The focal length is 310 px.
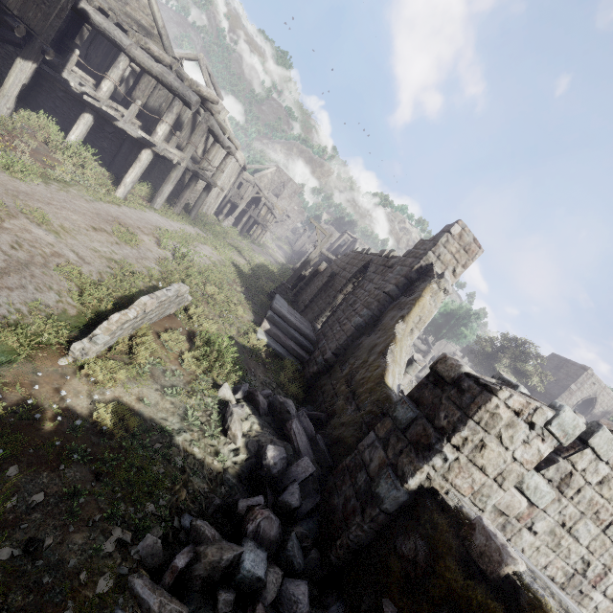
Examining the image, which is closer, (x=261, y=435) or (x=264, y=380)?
(x=261, y=435)

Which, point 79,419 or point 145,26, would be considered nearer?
point 79,419

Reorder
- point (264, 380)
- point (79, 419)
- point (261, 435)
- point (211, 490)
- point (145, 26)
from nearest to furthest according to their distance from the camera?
point (79, 419) < point (211, 490) < point (261, 435) < point (264, 380) < point (145, 26)

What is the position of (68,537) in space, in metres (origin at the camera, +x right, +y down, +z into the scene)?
(-2.42, 2.35, 3.12)

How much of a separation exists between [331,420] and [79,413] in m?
5.21

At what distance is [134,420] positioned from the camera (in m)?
4.52

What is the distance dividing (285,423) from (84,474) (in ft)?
11.5

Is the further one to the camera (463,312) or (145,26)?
(463,312)

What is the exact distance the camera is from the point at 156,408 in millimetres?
5109

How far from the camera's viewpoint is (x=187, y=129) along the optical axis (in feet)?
55.0

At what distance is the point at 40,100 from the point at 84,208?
958 centimetres

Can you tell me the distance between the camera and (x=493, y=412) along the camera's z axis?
4.04 m

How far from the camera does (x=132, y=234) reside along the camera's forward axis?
9.39 metres

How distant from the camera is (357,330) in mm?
9586

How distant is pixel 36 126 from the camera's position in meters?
11.5

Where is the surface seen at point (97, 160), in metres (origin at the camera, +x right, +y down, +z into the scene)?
(-9.34, -6.52, 13.67)

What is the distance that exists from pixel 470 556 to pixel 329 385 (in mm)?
5602

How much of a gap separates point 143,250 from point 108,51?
1085cm

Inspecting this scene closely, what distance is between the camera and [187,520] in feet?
13.2

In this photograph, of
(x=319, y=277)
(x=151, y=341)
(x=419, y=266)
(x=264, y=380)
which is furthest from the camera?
(x=319, y=277)

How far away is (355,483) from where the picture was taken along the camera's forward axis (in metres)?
4.98

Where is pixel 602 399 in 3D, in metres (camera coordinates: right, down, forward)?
(28.53, 8.99, 29.50)

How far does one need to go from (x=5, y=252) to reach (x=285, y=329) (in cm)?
821
